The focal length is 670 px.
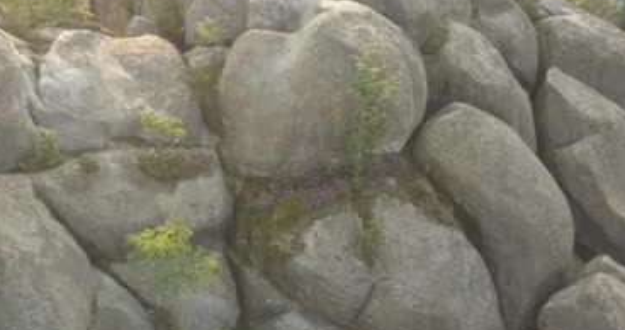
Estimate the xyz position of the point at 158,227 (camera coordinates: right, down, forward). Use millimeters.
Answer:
(-4554, 1836, 19613)

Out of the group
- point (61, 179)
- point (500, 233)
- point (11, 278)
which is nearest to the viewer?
point (11, 278)

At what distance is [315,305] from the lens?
2125 cm

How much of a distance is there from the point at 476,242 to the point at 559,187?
475cm

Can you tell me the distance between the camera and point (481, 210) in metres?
23.5

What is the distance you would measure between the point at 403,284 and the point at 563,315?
5.40 m

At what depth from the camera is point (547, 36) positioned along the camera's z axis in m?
31.8

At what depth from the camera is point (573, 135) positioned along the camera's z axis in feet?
88.6

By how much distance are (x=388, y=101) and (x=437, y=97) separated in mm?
4970

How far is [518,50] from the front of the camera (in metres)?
30.3

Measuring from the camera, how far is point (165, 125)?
2104 centimetres

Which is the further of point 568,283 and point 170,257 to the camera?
point 568,283

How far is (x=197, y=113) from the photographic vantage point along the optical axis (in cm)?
2325

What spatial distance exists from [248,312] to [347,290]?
3.25 meters

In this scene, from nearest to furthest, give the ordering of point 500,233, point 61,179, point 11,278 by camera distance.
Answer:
point 11,278 → point 61,179 → point 500,233

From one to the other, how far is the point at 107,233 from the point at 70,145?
10.9 ft

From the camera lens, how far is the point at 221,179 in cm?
2231

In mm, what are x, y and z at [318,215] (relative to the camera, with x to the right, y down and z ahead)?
(177, 1611, 21686)

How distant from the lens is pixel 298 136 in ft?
73.2

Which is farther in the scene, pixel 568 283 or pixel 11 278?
pixel 568 283

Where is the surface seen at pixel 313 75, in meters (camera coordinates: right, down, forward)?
(0.01, -2.95, 22.23)

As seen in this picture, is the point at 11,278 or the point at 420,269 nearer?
the point at 11,278

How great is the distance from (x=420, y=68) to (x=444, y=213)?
17.9 ft
